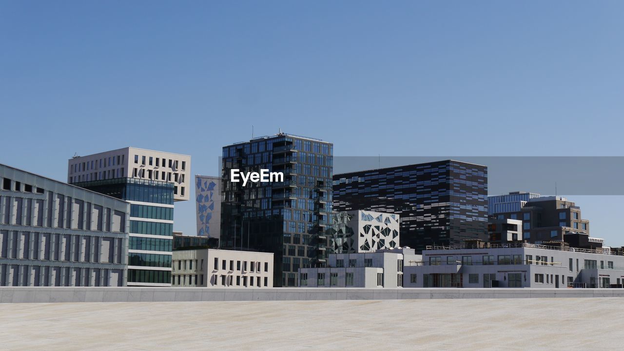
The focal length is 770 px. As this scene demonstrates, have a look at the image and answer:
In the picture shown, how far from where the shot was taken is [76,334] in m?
28.0

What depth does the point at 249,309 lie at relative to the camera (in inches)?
1416

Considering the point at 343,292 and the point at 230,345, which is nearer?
the point at 230,345

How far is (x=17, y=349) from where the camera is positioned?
78.8 ft

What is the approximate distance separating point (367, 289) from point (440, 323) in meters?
12.8

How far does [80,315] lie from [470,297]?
20466mm

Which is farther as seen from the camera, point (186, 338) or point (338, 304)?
point (338, 304)

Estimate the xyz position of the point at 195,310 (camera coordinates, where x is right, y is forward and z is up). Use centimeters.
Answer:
(-549, 3606, -634)

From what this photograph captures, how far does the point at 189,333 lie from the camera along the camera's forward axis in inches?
1088

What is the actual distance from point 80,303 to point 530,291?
24.2 metres

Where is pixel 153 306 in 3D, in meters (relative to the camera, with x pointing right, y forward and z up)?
(-7.90, 38.19, -6.54)

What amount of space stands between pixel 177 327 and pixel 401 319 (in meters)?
8.91

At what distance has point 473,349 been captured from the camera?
22453 millimetres

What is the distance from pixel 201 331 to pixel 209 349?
15.5 ft

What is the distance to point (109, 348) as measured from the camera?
2405cm

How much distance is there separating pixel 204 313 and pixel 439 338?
1342 cm

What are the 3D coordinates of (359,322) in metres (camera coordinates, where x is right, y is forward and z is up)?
(1.87, 30.17, -5.78)

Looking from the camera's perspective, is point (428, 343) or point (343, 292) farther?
point (343, 292)

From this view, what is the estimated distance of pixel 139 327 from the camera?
1161 inches

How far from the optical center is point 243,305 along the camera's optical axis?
38.4 meters

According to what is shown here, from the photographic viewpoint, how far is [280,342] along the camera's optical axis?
80.8ft

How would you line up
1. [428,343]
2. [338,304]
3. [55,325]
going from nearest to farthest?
[428,343]
[55,325]
[338,304]

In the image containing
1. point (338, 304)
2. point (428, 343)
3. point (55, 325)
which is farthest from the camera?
point (338, 304)
